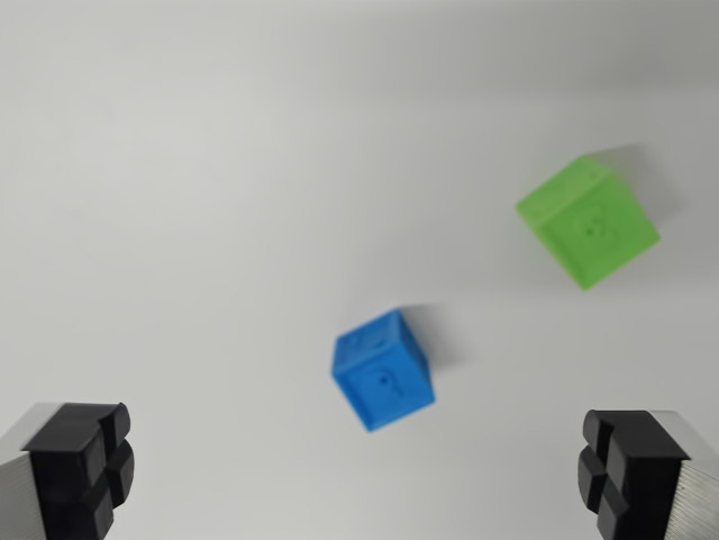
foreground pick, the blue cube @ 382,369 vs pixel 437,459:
the blue cube @ 382,369
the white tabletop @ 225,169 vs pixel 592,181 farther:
the white tabletop @ 225,169
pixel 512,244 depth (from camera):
0.399 m
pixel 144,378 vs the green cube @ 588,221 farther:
pixel 144,378
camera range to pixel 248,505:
0.483 m
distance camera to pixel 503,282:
0.408 m
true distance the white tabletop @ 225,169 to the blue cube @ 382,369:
0.172 m
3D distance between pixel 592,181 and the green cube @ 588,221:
0.023 m
